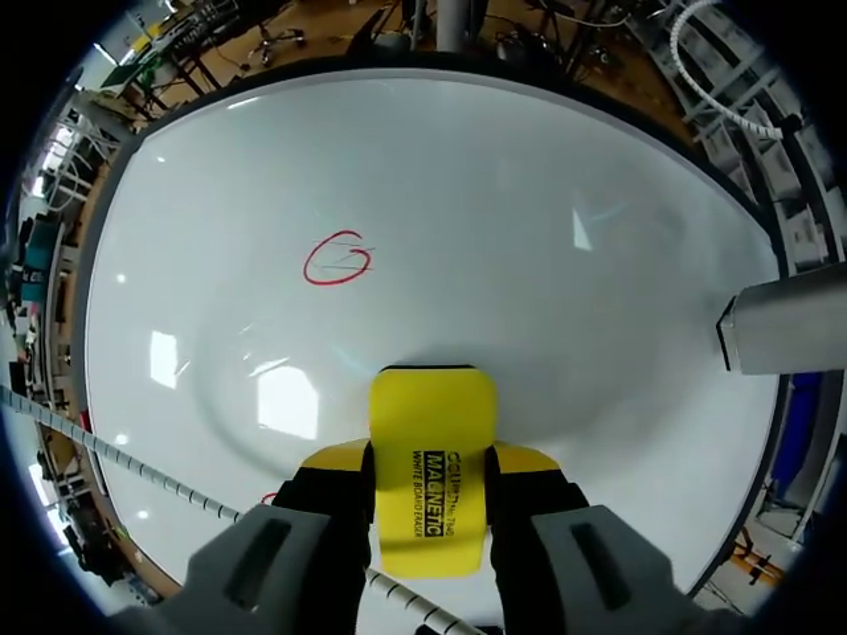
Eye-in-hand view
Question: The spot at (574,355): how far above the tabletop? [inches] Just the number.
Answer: 0.0

